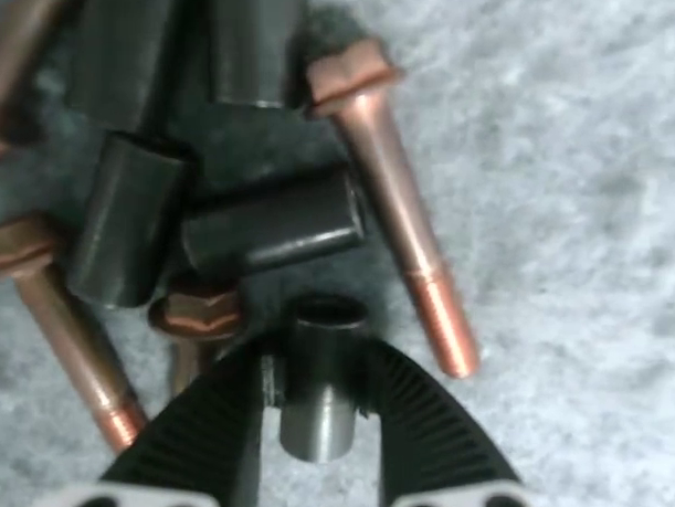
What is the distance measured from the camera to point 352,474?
5.42 inches

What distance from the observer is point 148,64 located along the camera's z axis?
0.088m

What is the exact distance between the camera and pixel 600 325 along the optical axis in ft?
0.355

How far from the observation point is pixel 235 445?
9.0 cm

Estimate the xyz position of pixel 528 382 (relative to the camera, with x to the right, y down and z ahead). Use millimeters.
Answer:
(44, 30, 115)

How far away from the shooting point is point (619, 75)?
90 millimetres

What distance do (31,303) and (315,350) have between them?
0.205 feet

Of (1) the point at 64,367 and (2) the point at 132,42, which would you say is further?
(1) the point at 64,367

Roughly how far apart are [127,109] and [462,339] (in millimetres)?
80

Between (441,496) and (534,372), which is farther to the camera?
(534,372)

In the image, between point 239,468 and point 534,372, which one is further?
point 534,372

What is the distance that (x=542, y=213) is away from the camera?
10.0 centimetres

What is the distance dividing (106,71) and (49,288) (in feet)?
0.165

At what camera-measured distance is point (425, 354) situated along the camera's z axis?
12.2cm

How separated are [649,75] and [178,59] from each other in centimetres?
8.6

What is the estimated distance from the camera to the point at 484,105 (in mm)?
93

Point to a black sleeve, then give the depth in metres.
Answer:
(320, 414), 0.116 metres

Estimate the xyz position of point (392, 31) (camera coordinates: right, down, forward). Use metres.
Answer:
(0.010, -0.040, 0.090)
